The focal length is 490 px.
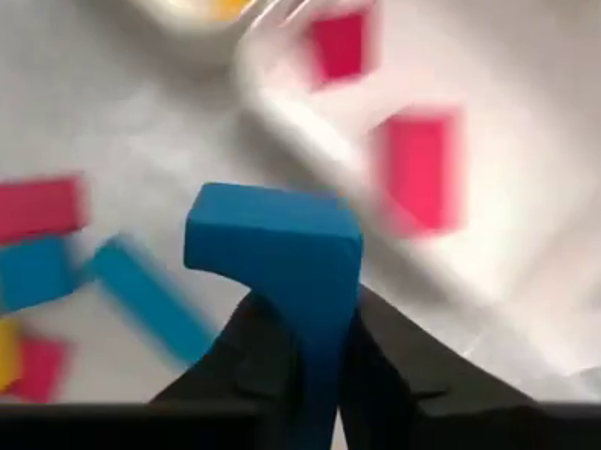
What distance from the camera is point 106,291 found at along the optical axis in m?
0.240

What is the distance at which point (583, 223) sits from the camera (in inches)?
10.90

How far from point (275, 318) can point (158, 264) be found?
0.192m

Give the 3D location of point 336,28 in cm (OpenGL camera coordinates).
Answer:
(1.9, 10.5, -26.3)

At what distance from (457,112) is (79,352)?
9.59 inches

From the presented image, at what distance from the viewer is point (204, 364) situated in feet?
0.216

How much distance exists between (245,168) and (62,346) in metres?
0.131

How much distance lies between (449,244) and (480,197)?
3.2 cm

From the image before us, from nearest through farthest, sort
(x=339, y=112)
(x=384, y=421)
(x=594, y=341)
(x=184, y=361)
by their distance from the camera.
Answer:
(x=384, y=421) → (x=594, y=341) → (x=184, y=361) → (x=339, y=112)

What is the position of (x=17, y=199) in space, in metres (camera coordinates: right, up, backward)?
(-0.139, 0.013, -0.231)

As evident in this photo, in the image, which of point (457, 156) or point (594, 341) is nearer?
point (594, 341)

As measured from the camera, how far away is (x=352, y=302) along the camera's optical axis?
82 mm

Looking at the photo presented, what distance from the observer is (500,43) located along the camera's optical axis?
0.905 feet

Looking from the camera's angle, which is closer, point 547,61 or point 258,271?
point 258,271

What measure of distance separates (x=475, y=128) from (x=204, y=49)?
0.158 m

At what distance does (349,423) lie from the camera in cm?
8.9

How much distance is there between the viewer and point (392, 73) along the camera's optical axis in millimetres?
275

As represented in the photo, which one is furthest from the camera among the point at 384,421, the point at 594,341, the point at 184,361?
the point at 184,361

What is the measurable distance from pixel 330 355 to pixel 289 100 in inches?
7.94

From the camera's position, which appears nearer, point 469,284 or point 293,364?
point 293,364

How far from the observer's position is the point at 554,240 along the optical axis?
0.935 ft

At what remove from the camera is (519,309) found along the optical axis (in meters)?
0.263

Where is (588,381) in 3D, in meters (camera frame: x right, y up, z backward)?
(0.166, -0.091, -0.299)
